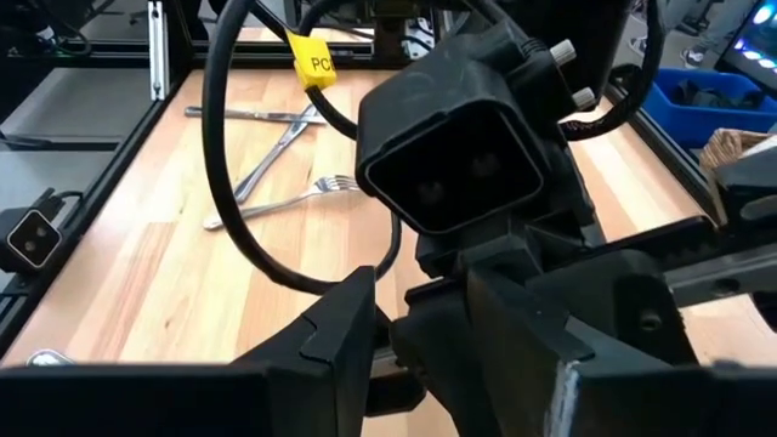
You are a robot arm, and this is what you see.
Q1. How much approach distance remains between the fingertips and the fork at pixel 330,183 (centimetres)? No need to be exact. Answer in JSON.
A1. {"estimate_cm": 37}

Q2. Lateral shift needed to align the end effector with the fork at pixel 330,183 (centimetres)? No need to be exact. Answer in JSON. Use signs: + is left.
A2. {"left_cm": 8}

